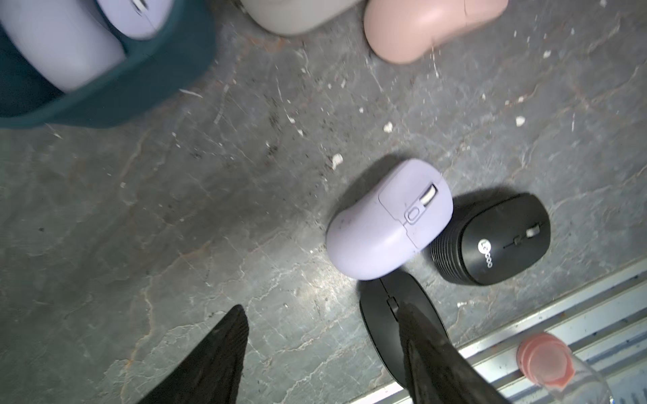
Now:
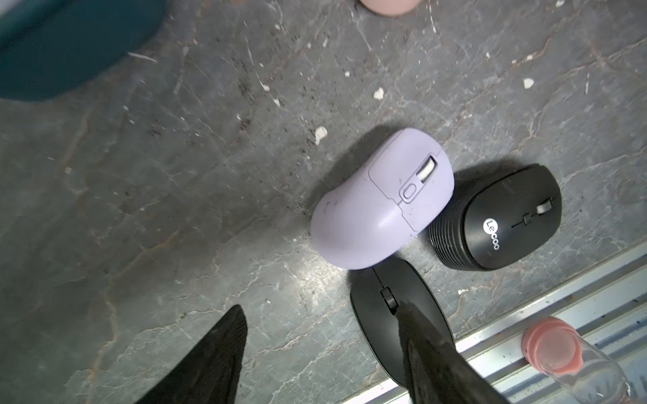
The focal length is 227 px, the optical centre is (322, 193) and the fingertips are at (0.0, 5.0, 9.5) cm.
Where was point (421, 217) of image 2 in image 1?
[423, 237]
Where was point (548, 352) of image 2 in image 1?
[541, 364]
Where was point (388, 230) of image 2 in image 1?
[394, 246]
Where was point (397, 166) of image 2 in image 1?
[403, 191]
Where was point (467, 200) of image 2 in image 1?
[464, 222]
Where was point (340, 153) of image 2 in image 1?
[354, 177]
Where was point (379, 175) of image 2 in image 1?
[387, 199]
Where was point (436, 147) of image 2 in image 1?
[437, 176]
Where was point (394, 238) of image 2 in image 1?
[399, 253]
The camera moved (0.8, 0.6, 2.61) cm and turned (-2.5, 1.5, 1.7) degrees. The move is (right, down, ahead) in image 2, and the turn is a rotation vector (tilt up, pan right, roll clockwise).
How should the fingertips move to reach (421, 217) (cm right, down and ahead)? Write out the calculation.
Same point in image 1: (423, 237)
Lens distortion: small
Without the rotation = (423, 237) rotated by (2.5, -1.5, -1.7) degrees = (416, 224)
Parallax in y = 224 − 217 = 7 px, too small to triangulate
Depth by eye ≈ 14.5 cm
Right of the camera = (x − centre x) × depth ÷ focal length = (421 − 322) × 14.5 ÷ 227 = 6.3 cm
Down from the camera = (y − centre y) × depth ÷ focal length = (217 − 193) × 14.5 ÷ 227 = 1.5 cm
From the fingertips = (right, down, depth) − fingertips = (6.3, 1.5, 14.5) − (0.0, 5.0, 9.5) = (6.3, -3.5, 5.0) cm
Between the fingers? no
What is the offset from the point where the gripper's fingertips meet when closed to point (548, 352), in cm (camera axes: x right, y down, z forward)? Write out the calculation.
Same point in image 1: (541, 364)
Lens distortion: small
Without the rotation = (541, 364) rotated by (2.5, -1.5, -1.7) degrees = (528, 339)
Parallax in x = 528 − 548 = -20 px
Pixels from centre = 528 − 322 = 206 px
Depth = (focal length × move right − pixels from centre × move ahead) ÷ parallax = (227 × 0.8 − 206 × 2.61) ÷ (-20) = (181.6 − 537.66) ÷ (-20) = -356.06 ÷ (-20) = 17.8 cm
Right of the camera ≈ 17.7 cm
Down from the camera ≈ 11.8 cm
From the fingertips = (right, down, depth) − fingertips = (17.7, 11.8, 17.8) − (0.0, 5.0, 9.5) = (17.7, 6.8, 8.3) cm
Between the fingers? no
